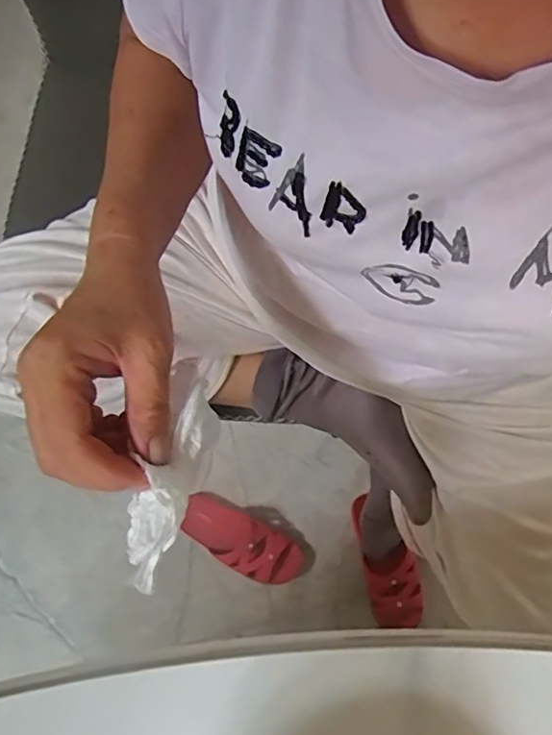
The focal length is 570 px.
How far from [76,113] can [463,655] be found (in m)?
0.734

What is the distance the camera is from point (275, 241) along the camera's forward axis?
0.296 metres

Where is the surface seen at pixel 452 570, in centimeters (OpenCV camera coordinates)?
(17.9, 20.5, 57.9)

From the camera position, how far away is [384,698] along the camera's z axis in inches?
10.03

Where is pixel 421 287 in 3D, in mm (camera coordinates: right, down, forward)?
(74, -41, 285)

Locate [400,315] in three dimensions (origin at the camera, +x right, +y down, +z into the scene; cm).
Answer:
(7.0, -2.9, 31.4)

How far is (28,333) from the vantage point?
45.3 cm

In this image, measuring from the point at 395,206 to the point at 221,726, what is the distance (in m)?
0.240

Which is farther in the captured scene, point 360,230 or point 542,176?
point 360,230

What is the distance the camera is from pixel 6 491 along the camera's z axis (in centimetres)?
102.9

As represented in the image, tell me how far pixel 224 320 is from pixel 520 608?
39.1 cm

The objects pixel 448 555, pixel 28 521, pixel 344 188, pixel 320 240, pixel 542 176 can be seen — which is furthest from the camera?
pixel 28 521

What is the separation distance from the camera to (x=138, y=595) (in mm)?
1001

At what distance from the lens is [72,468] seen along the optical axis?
255mm

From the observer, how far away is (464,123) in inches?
8.53

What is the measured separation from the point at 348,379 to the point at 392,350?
3.27 inches

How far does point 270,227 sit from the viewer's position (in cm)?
28.6

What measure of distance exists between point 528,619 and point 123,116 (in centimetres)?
55.4

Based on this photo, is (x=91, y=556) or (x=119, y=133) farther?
(x=91, y=556)

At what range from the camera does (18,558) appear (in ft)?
3.318

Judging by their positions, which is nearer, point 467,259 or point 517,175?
point 517,175

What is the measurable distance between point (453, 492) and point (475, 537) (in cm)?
5.3

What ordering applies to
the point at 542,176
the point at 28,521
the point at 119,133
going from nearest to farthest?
the point at 542,176
the point at 119,133
the point at 28,521
